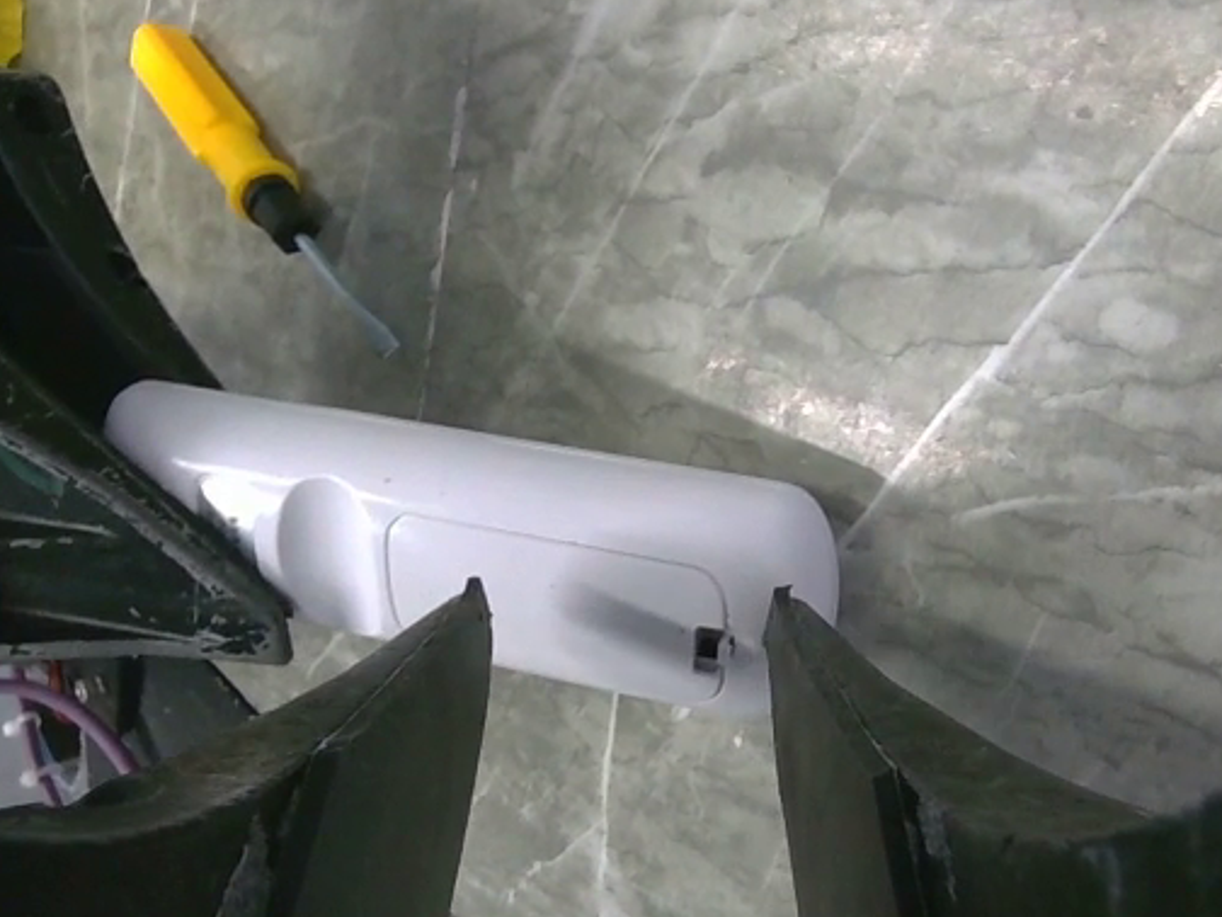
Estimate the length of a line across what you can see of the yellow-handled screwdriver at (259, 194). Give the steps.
Real size ≈ 1.8 cm
Opposite edges: (238, 210), (292, 169)
Size in pixels = sqrt((292 - 238)^2 + (210 - 169)^2) = 68 px
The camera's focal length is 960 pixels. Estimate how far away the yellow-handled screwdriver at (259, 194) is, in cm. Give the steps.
Depth = focal length * real size / size in pixels = 960 * 1.8 / 68 = 25.4 cm
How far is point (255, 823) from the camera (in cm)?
6.6
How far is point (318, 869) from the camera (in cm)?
7.5
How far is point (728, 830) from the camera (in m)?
0.195
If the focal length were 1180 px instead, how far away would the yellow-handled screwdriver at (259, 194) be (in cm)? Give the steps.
Depth = focal length * real size / size in pixels = 1180 * 1.8 / 68 = 31.2 cm
